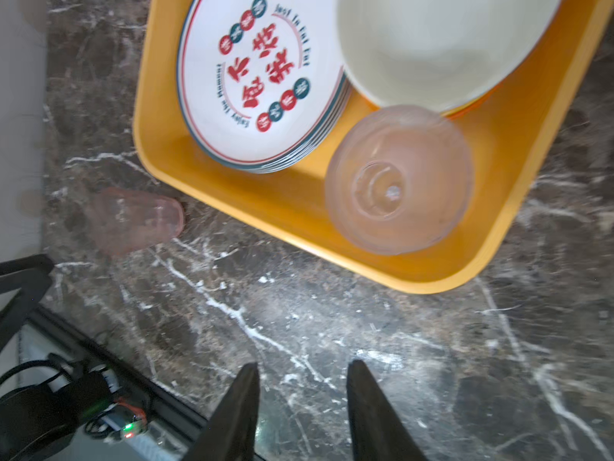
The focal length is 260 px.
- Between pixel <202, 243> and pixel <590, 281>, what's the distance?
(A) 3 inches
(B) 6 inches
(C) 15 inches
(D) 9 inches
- C
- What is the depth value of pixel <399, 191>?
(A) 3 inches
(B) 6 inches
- B
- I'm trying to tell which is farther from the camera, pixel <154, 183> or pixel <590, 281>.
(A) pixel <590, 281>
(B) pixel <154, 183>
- B
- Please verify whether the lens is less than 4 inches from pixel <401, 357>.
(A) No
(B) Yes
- A
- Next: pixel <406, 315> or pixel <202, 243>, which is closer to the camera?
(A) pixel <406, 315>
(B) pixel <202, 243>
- A
